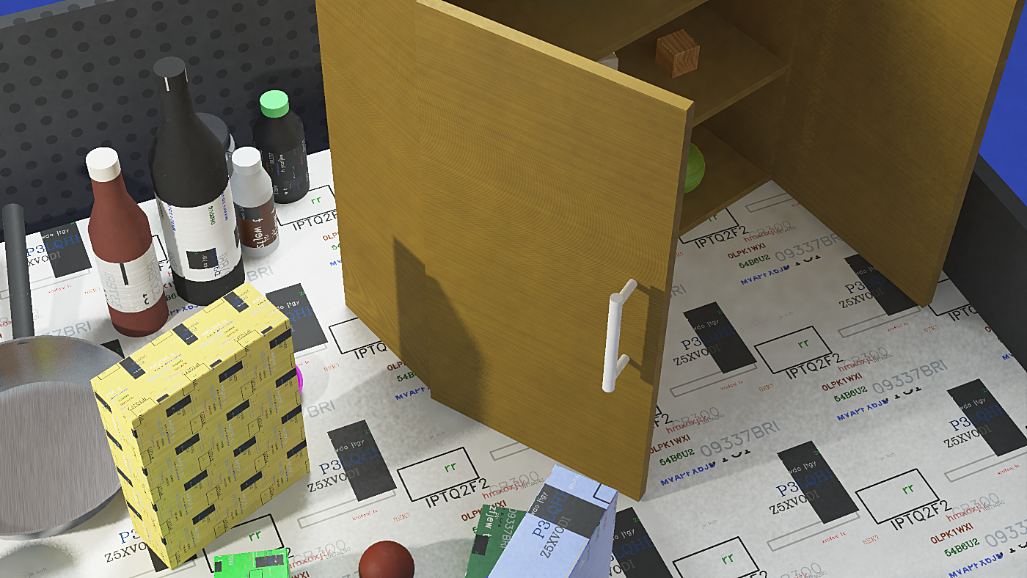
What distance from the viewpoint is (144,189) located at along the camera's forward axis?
6.365 feet

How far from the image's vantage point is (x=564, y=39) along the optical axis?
1506 mm

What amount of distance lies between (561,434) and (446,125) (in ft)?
1.193

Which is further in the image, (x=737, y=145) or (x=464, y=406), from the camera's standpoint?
(x=737, y=145)

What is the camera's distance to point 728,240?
5.943ft

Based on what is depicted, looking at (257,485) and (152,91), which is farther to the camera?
(152,91)

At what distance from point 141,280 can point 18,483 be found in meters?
0.233

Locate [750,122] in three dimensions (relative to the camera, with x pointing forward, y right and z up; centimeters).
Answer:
(184.3, 26.8, 18.8)

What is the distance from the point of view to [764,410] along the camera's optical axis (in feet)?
5.428

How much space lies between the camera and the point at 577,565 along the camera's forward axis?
1.202m

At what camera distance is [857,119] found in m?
1.692

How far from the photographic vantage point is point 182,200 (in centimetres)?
161.8

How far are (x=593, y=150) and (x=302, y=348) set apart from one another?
0.537 meters

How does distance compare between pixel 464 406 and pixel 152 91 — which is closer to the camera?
pixel 464 406

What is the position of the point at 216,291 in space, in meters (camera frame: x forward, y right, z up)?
(1.724, -0.315, -0.003)

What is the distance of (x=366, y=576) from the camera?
147.6 centimetres

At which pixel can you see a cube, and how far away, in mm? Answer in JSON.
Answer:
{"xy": [677, 53], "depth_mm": 1700}

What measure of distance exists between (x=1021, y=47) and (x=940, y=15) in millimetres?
1763
